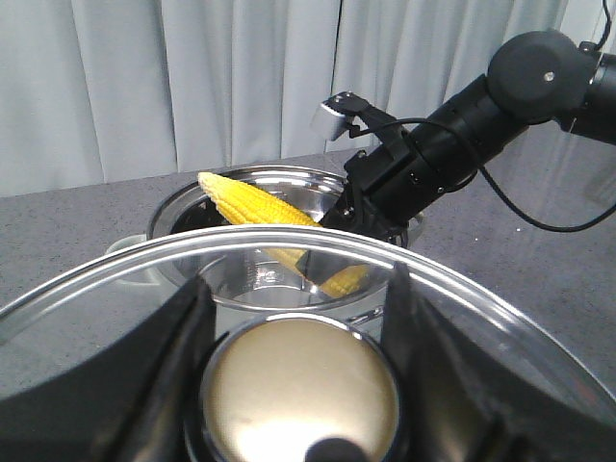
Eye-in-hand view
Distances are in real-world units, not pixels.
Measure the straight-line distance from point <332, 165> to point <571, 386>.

725 millimetres

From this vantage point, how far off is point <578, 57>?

305 millimetres

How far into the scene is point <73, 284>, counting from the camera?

171 millimetres

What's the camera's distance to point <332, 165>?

861 millimetres

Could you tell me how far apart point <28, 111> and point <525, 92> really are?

625 millimetres

